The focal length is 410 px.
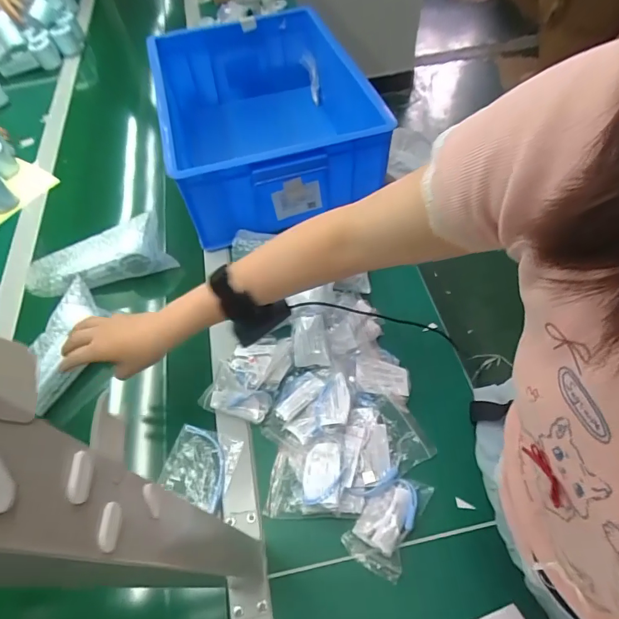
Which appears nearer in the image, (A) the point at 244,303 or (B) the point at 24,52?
(A) the point at 244,303

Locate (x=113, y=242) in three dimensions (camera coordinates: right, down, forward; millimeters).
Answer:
(-308, -106, 649)

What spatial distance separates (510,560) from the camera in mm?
430

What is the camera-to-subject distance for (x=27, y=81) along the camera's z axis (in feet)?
3.527

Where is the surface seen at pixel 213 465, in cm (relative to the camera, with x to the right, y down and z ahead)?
(-11.9, 19.3, 51.0)

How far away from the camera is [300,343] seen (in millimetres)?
565

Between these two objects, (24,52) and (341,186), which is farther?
(24,52)

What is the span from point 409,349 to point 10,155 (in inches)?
34.11

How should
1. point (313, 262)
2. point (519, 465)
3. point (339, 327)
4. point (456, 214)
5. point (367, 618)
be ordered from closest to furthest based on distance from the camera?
point (456, 214) < point (519, 465) < point (313, 262) < point (367, 618) < point (339, 327)

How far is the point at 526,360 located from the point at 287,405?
0.333m

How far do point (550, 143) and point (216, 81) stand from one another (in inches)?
34.61

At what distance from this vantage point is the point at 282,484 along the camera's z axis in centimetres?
49.6

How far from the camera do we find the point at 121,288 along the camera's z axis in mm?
714

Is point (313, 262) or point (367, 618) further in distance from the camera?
point (367, 618)

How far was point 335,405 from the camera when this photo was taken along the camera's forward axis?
49.8 centimetres

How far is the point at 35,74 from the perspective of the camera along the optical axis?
1.064 m

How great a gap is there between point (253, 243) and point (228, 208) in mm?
94

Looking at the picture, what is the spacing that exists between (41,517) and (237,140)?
3.517 ft

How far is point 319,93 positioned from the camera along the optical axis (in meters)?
0.953

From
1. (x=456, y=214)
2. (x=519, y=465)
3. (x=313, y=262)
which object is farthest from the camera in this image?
(x=313, y=262)

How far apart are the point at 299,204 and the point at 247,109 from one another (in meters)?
0.456

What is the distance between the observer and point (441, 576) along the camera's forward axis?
43.8 cm

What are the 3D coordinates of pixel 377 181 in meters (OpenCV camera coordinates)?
(0.116, -0.220, 0.707)
